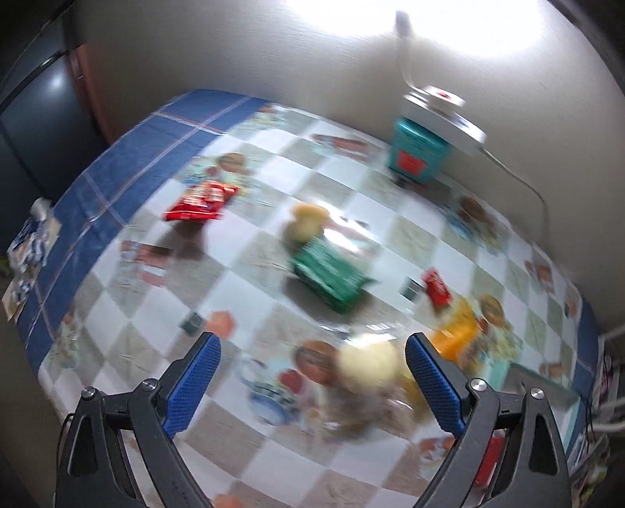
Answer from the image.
The distance of the surface at (324, 232) from the surface at (338, 465) is about two hundred fifty-nine millimetres.
The vector from the surface at (184, 307) to the surface at (460, 311) has a length of three hundred three millimetres.
The camera depth at the surface at (177, 126) is three hundred sixty-eight millimetres.
The estimated depth of the surface at (465, 296) from the camera is two hundred sixty-one millimetres.
Weighing the surface at (338, 465) against the surface at (460, 311) for camera distance, the nearer is the surface at (338, 465).
The surface at (184, 307) lies at roughly two hundred thirty millimetres from the camera.
The distance between the camera and the surface at (324, 232) comes out to two hundred eighty-one millimetres.
